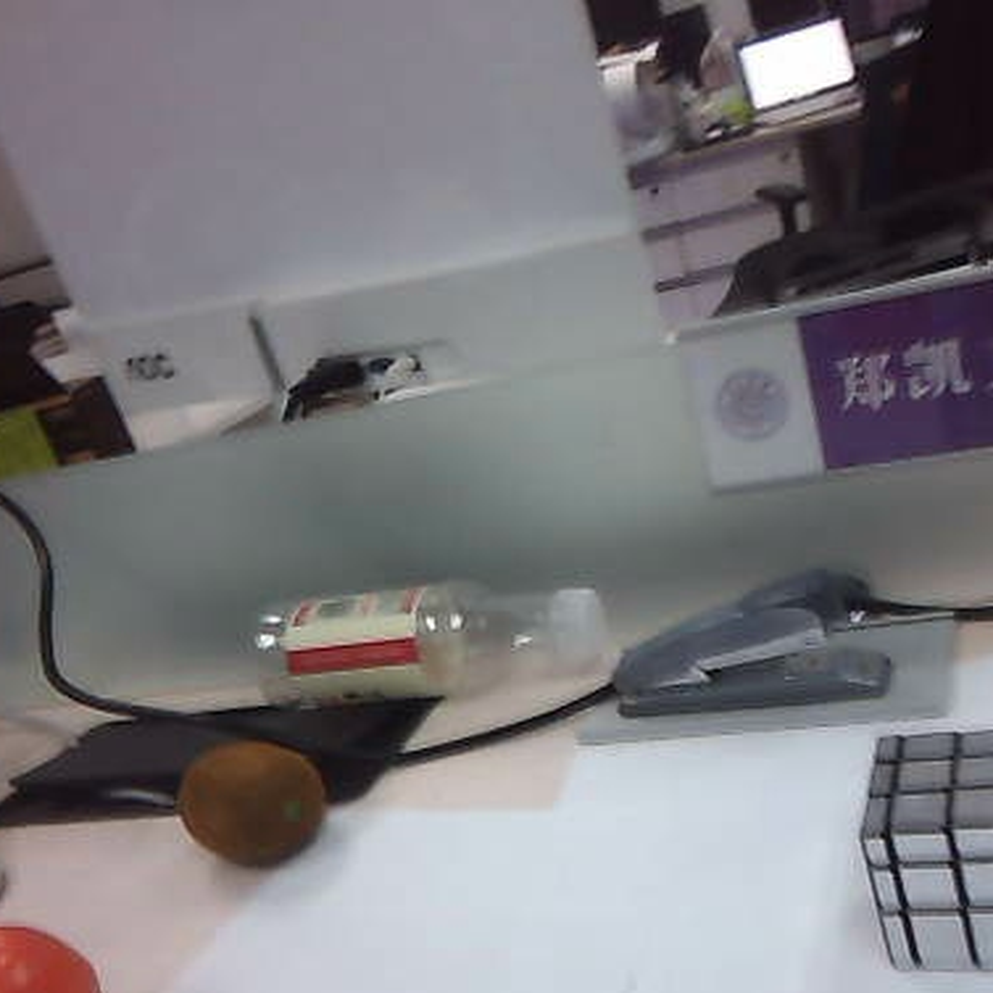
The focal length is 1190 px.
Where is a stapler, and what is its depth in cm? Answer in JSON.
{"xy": [780, 646], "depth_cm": 56.7}
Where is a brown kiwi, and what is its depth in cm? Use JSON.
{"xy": [254, 802], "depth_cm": 55.9}
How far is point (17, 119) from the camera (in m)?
0.891
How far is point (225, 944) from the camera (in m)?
0.527
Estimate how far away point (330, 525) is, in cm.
71.8
